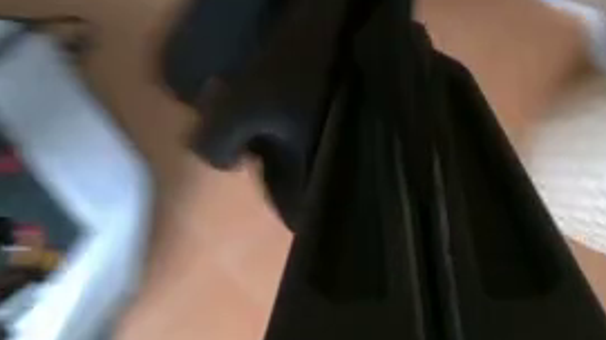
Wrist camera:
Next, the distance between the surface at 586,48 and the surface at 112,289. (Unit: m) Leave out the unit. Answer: 1.01
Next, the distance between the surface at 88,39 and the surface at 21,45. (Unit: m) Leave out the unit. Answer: 0.28
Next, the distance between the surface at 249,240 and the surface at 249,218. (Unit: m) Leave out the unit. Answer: 0.04
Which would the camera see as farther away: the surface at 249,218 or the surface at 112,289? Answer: surface at 249,218
